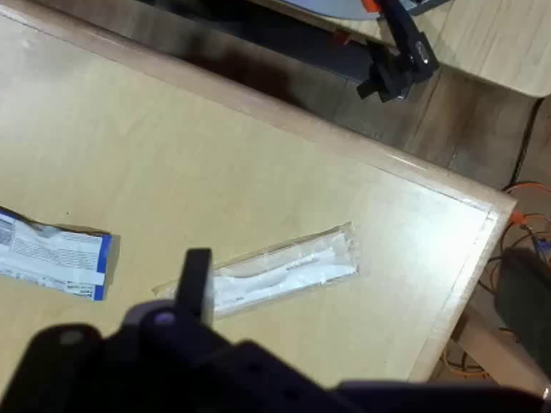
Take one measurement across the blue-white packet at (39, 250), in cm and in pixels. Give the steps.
Actual span ≈ 6.1 cm
Opposite edges: (32, 282), (46, 225)
Span in the image = √((46 - 32)² + (282 - 225)²) = 59 px
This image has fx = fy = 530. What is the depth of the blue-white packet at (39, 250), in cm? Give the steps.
Depth = focal length × actual span / span in the image = 530 × 6.1 / 59 = 54.8 cm
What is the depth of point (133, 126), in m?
0.513
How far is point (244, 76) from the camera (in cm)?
130.0
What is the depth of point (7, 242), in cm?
52.5
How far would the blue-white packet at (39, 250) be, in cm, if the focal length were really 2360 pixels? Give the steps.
Depth = focal length × actual span / span in the image = 2360 × 6.1 / 59 = 244.0 cm
